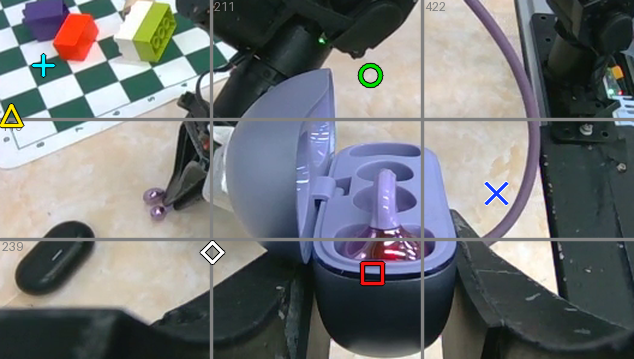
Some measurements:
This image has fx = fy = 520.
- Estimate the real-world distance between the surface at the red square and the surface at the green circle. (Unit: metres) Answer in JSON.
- {"result_m": 0.513}
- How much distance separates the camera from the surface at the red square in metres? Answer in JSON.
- {"result_m": 0.086}
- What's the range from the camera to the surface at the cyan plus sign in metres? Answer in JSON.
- {"result_m": 0.606}
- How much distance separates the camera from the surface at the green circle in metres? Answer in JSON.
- {"result_m": 0.580}
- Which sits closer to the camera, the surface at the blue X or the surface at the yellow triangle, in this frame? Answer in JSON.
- {"result": "surface at the blue X"}
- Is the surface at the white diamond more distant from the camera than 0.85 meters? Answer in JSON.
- {"result": false}
